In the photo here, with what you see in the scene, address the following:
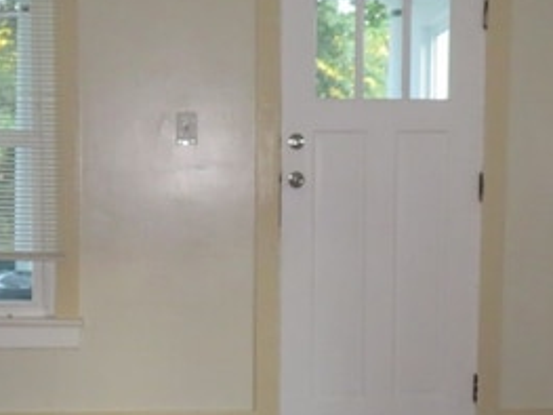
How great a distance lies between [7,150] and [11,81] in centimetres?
27

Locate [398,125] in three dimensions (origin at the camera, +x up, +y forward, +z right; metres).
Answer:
(0.32, 3.58, 0.48)

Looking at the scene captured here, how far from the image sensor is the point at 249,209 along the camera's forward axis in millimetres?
3546

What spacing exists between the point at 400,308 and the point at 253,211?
0.71m

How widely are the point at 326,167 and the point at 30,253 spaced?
122 centimetres

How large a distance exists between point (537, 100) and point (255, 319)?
1.43 m

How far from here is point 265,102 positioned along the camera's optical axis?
11.6ft

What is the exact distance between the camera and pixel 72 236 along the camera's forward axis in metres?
3.48

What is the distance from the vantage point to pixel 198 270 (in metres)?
3.54

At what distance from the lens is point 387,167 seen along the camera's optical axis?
3.58m

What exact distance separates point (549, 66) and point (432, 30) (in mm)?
495

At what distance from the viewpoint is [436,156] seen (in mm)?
3603

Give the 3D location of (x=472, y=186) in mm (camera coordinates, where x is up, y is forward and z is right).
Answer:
(81, 3625, 786)

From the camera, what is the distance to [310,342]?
3591mm

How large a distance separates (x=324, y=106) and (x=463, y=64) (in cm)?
58

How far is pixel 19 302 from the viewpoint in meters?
3.56

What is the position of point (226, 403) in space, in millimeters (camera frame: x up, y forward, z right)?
(-789, 3548, -204)

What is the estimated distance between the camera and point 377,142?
3.57m
